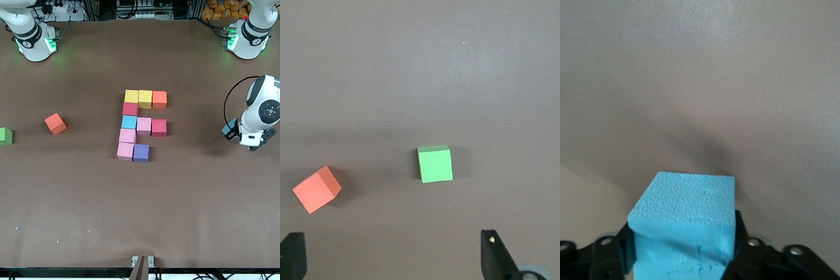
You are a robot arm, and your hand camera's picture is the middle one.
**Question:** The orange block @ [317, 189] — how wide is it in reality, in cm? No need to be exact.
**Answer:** 8

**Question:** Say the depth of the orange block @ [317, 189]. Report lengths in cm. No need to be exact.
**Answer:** 58

